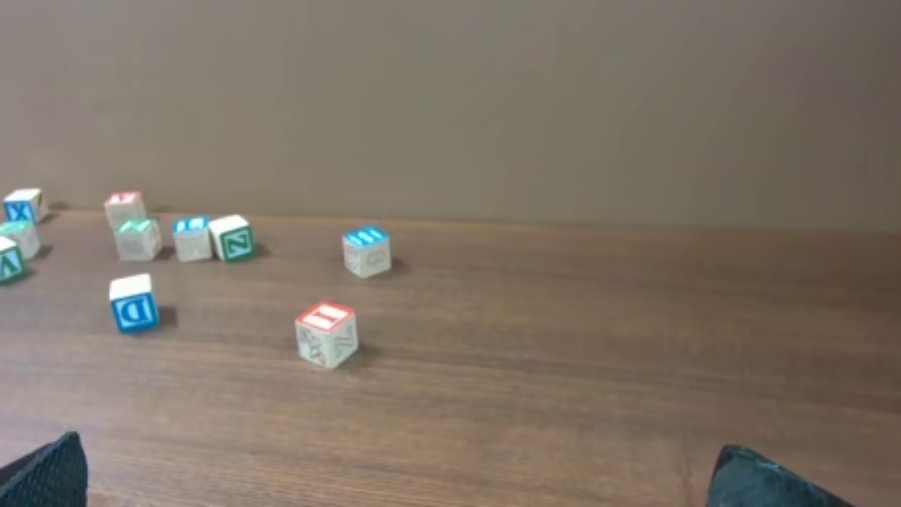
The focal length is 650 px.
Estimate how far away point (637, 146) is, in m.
0.580
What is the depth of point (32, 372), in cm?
44.6
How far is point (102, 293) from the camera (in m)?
0.546
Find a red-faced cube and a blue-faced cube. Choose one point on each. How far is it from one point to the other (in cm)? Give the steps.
Red-faced cube: at (327, 323), depth ≈ 42.8 cm
Blue-faced cube: at (136, 317), depth ≈ 48.5 cm
Difference across the image ≈ 15.0 cm
Depth difference = 48.5 - 42.8 = 5.7 cm
Total distance = √(difference across the image² + depth difference²) = √(15.0² + 5.7²) = 16.0 cm
